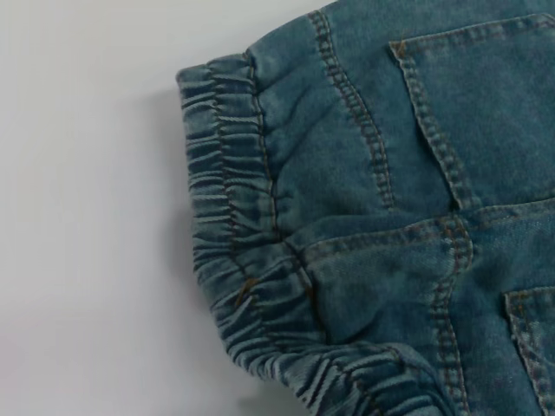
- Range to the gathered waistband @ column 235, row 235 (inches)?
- It's about 11 inches away.
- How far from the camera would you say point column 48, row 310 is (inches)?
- Depth: 10 inches.
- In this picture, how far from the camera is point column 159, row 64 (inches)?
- 12 inches.
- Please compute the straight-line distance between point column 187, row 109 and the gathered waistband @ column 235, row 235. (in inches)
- About 3 inches apart.
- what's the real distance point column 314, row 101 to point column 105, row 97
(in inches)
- The distance is about 5 inches.
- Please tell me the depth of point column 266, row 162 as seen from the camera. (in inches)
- Its depth is about 11 inches.
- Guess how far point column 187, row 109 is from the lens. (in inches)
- Point column 187, row 109 sits about 11 inches away.
